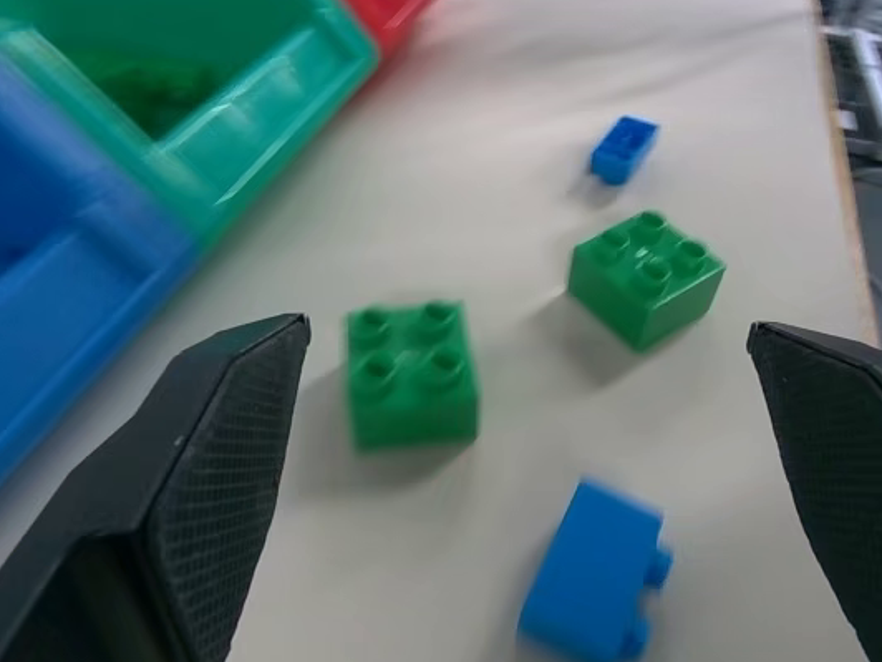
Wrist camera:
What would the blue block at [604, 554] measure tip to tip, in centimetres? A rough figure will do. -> 3
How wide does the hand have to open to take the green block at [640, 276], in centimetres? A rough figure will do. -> 4
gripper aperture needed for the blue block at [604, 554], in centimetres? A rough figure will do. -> 2
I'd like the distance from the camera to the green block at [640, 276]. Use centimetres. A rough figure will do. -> 19
